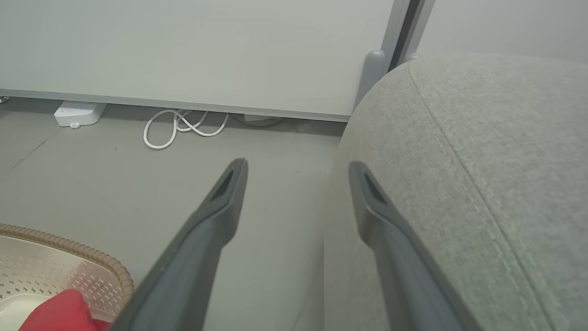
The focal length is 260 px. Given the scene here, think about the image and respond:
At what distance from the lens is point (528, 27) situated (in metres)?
0.454

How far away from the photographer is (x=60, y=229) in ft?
1.463

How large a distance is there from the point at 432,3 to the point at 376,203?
0.526 m

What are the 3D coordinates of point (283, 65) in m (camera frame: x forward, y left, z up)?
(0.538, 0.023, 0.212)

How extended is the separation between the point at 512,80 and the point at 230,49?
1.587ft

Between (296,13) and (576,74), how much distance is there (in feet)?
1.374

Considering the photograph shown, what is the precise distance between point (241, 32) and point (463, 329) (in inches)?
21.69

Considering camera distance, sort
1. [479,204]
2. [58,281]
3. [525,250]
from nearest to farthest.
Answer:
[525,250]
[479,204]
[58,281]

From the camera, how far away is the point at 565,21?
0.441m

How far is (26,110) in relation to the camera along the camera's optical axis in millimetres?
675

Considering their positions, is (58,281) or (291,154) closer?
(58,281)

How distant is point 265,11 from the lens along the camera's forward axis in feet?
1.531

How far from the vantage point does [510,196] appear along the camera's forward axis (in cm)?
10.7

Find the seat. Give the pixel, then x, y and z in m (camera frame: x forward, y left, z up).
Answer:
(518, 188), at (0.108, -0.098, -0.010)

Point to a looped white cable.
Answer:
(181, 124)

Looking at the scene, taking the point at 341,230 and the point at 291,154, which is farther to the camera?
the point at 291,154

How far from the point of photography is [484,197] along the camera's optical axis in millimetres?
113

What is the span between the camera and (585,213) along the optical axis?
0.090 metres

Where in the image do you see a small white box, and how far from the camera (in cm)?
(78, 112), 63.7 cm

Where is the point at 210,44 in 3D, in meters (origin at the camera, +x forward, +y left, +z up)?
(0.515, 0.170, 0.245)

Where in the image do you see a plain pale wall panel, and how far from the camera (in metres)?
[176, 29], 0.496 metres
